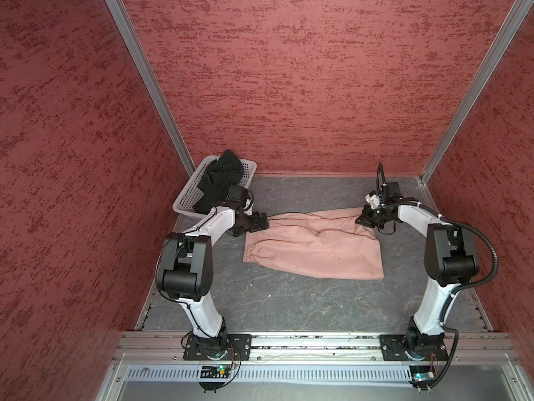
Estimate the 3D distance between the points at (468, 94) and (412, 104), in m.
0.199
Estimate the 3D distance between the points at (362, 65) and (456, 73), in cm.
35.2
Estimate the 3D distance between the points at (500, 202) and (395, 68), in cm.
58.2
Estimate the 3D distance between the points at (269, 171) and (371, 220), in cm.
60.7
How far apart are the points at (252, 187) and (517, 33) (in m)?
1.105
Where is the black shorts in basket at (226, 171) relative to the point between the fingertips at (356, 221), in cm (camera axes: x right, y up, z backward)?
-57.4, 22.1, -13.1
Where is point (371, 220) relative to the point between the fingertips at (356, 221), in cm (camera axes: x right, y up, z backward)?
3.4, 1.4, 10.0
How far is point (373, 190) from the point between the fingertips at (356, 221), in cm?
14.2
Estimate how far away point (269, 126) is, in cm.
104.1
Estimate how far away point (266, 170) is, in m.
1.251
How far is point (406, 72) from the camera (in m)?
0.870
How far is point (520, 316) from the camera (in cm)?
73.4
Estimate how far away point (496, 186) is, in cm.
83.0
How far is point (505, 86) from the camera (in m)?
0.800
